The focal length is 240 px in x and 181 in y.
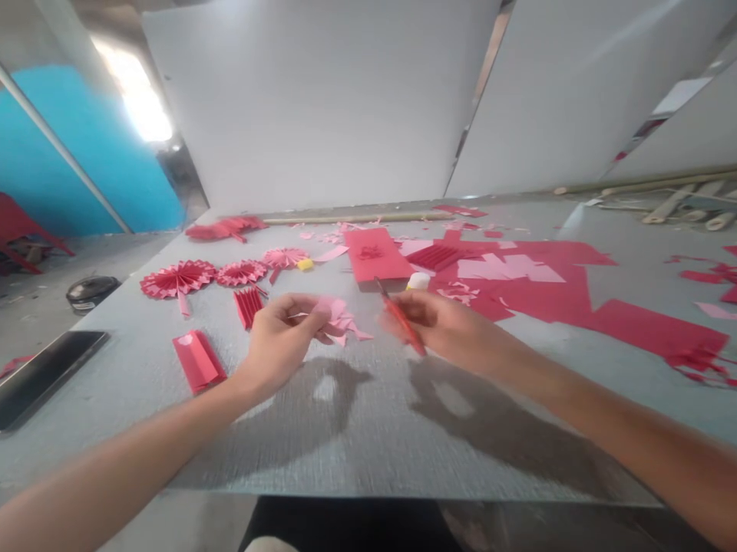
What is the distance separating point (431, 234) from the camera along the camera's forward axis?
0.683 metres

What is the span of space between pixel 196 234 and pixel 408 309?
26.16 inches

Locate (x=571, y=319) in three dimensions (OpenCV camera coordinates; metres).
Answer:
(0.269, 0.080, 0.437)

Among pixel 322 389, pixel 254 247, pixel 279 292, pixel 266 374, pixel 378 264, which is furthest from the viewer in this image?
pixel 254 247

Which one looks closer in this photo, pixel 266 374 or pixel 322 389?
pixel 266 374

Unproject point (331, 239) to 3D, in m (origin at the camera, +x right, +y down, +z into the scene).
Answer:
(-0.095, -0.125, 0.626)

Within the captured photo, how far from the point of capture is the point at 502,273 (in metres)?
0.523

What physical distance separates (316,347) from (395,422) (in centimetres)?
13.4

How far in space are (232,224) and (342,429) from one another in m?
0.714

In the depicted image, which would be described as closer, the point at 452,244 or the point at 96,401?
the point at 96,401

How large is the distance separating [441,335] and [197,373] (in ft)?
0.914

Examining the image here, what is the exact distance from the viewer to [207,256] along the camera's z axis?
1.667ft

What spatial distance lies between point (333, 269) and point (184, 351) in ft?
1.069

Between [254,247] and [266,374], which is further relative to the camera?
[254,247]

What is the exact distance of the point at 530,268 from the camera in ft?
1.800

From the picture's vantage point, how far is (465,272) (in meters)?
0.521

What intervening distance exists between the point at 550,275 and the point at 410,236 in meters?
0.274

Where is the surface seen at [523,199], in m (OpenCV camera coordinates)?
(0.474, -0.333, 0.969)

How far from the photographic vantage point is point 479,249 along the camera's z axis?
60.7 centimetres

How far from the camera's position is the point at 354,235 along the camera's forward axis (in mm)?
651

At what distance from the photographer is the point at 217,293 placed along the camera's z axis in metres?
0.404

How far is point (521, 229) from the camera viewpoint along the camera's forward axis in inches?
28.99

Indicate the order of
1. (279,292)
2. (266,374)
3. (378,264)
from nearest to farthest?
(266,374), (279,292), (378,264)
